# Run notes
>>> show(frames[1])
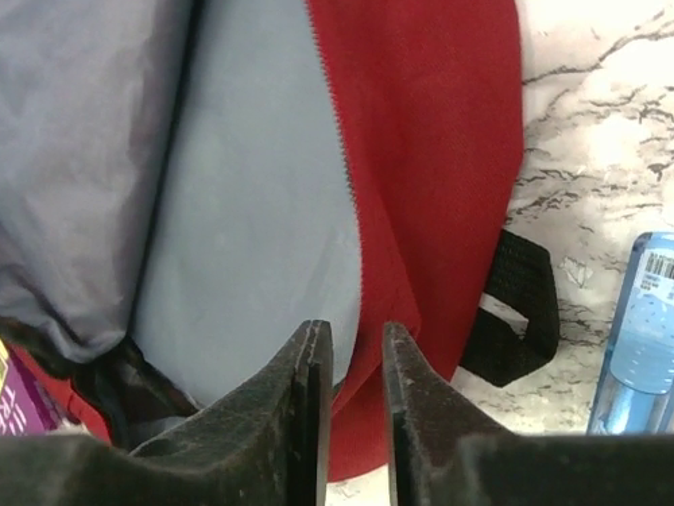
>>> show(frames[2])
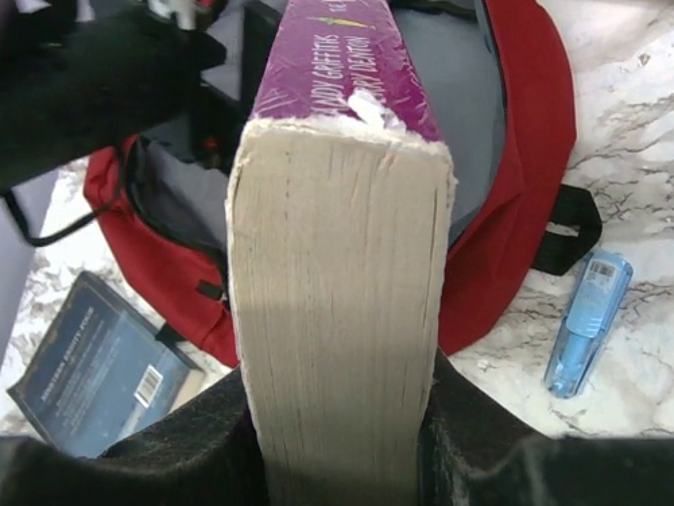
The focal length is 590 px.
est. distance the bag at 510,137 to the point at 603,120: 10.4 cm
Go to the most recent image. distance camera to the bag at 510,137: 28.9 cm
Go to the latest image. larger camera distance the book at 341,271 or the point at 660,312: the point at 660,312
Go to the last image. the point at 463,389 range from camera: 9.5 cm
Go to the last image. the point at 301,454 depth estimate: 8.2 cm
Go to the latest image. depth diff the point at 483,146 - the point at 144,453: 29.9 cm
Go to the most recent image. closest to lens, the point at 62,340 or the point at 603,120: the point at 603,120
